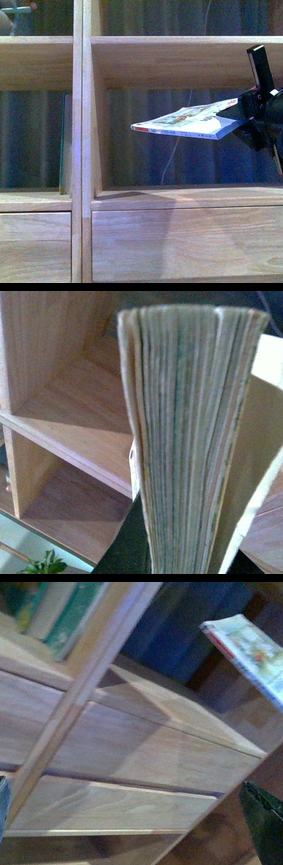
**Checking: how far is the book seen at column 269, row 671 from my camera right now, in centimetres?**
36.0

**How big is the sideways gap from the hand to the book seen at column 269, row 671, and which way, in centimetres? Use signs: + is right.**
+20.6

